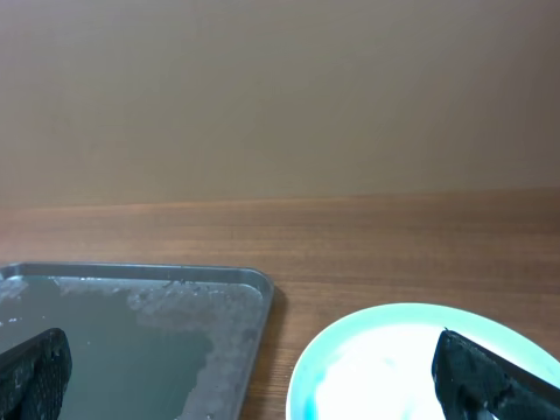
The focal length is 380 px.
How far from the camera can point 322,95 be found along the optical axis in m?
0.551

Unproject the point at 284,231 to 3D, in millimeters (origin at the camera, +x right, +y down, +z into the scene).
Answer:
(4, 30, 536)

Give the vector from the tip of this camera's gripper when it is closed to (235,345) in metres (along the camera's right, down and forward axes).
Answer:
(-0.034, 0.090, 0.250)

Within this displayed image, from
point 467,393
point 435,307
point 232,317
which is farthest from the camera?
point 232,317

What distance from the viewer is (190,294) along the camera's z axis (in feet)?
1.374

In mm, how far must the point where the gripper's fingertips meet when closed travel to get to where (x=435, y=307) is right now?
271

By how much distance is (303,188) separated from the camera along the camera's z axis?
2.042 ft

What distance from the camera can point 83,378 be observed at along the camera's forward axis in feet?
1.057

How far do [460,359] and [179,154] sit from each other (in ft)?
1.941

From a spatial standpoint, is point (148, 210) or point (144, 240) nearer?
point (144, 240)

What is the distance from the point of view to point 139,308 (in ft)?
1.322

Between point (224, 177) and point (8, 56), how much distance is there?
1.338ft

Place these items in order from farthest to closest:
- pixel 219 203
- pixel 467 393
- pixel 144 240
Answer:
pixel 219 203 > pixel 144 240 > pixel 467 393

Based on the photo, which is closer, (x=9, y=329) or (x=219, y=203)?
(x=9, y=329)

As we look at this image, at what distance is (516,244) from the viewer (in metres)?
0.453

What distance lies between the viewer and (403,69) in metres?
0.522

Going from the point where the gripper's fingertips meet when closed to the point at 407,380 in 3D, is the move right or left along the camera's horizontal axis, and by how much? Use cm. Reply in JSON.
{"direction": "right", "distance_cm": 10.4}

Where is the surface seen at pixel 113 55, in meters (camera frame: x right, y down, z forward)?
(-0.257, -0.239, 0.563)

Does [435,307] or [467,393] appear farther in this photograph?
[435,307]

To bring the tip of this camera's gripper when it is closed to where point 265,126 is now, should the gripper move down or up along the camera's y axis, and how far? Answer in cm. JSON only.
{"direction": "up", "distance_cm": 16.3}

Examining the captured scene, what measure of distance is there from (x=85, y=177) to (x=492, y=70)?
0.667 metres

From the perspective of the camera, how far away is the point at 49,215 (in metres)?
0.685

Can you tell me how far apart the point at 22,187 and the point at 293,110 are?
553 mm

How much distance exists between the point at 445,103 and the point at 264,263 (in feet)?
1.087

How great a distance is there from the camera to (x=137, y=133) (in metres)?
0.617

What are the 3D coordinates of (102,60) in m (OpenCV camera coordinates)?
(-0.278, -0.234, 0.568)

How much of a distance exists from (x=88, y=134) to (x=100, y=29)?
0.176 meters
